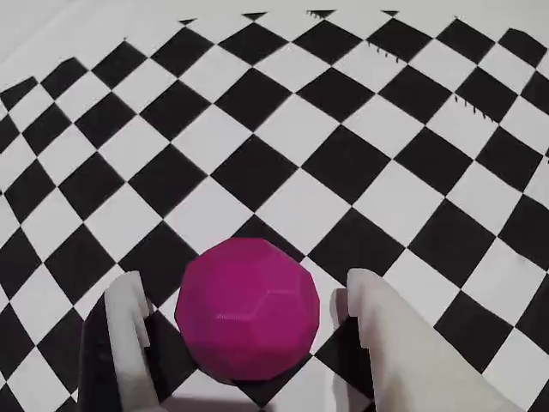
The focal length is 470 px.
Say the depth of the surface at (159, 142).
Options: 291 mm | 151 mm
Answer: 151 mm
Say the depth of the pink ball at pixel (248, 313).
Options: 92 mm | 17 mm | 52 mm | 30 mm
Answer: 92 mm
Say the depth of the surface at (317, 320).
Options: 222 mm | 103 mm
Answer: 103 mm
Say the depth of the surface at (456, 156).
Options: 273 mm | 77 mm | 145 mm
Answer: 145 mm
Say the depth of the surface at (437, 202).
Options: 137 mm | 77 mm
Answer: 137 mm
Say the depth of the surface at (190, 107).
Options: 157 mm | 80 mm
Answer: 157 mm
